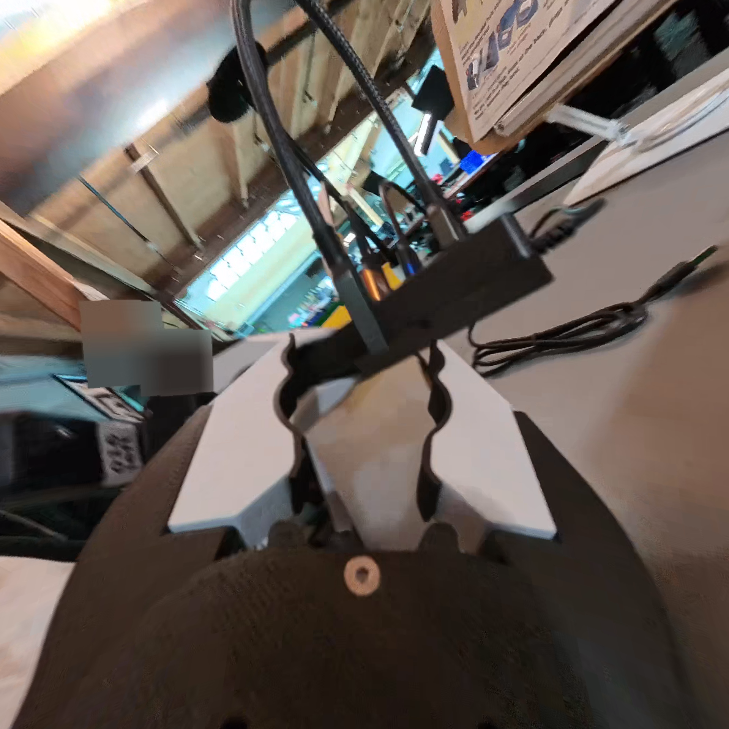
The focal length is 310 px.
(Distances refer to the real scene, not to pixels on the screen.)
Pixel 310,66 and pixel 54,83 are 4.4 m apart.
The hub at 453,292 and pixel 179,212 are 5.7 m apart.
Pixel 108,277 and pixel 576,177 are 6.3 m apart.
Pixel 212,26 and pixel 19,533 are 3.2 m apart.
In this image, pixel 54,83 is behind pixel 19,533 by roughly 1.6 m.
